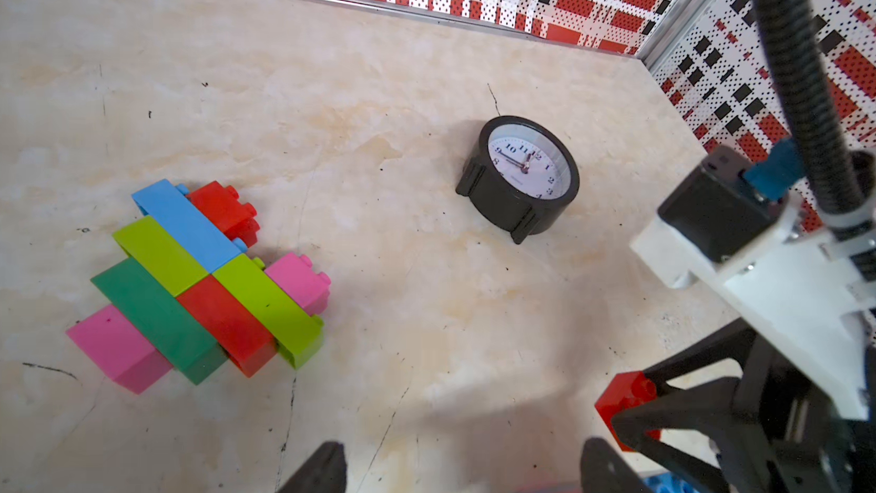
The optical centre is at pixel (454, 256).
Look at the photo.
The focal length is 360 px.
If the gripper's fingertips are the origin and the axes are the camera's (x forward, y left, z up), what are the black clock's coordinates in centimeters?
(23.7, -5.6, 12.3)

